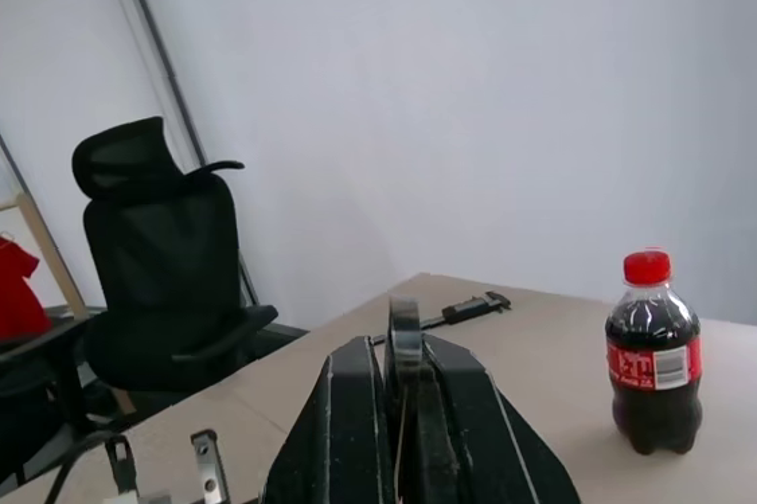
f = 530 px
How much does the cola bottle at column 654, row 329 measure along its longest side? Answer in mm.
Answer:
Approximately 145 mm.
